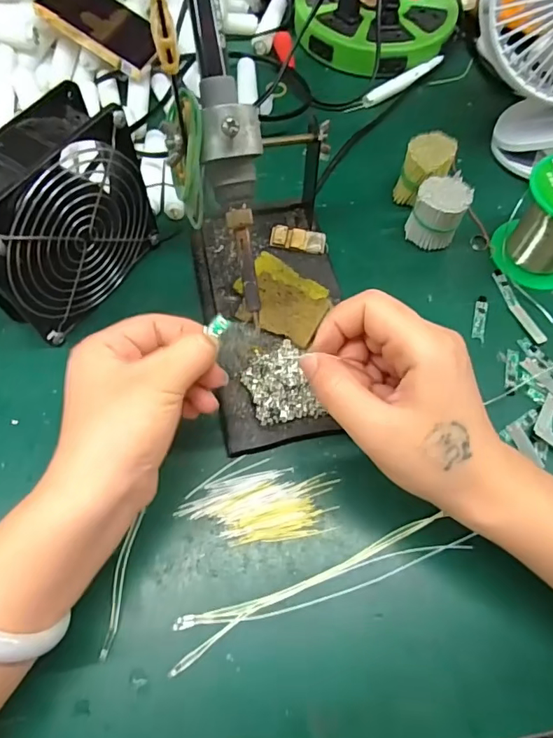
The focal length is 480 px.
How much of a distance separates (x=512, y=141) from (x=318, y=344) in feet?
1.03

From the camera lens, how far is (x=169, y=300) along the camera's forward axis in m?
0.36

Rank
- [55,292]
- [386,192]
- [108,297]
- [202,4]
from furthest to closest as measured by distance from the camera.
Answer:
[386,192] > [108,297] > [55,292] > [202,4]

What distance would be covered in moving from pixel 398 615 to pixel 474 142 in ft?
1.32

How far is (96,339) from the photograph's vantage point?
0.25m

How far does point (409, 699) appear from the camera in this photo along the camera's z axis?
0.25m

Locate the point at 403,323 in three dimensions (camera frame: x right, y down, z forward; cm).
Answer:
(5.9, -2.1, 22.2)

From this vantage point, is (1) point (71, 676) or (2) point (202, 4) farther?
(1) point (71, 676)

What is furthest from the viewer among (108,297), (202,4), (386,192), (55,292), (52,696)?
(386,192)

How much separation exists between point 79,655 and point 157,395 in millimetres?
149

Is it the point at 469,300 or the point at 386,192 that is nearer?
the point at 469,300

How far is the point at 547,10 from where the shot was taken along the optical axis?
33.6 centimetres

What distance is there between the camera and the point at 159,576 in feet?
0.91

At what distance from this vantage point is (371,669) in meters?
0.26

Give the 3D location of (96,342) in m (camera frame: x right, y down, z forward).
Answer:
(-0.094, -0.014, 0.251)

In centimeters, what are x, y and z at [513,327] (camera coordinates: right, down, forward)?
(17.4, -3.1, 35.4)

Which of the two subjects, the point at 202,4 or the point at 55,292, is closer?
the point at 202,4

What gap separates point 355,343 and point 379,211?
196 millimetres

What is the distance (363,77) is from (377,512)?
0.42m

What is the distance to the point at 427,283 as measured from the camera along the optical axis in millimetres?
371

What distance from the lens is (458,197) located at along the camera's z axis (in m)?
0.34

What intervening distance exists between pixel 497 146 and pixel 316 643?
423 mm

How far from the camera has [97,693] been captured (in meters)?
0.25
